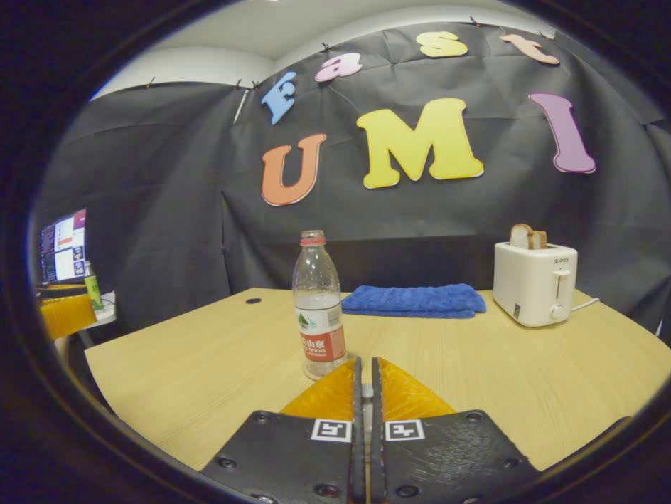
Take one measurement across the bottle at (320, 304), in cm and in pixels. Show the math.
Actual span ≈ 5.8 cm
Endpoints: (295, 307), (340, 302)
Apparent span = √((340 - 295)² + (307 - 302)²) = 45 px
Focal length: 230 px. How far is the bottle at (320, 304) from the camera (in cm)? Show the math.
Distance = focal length × actual span / apparent span = 230 × 5.8 / 45 = 29.6 cm
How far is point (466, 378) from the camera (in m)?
0.26
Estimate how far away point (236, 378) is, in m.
0.28
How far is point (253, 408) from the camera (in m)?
0.21
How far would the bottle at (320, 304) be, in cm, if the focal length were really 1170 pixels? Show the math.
Distance = focal length × actual span / apparent span = 1170 × 5.8 / 45 = 150.8 cm
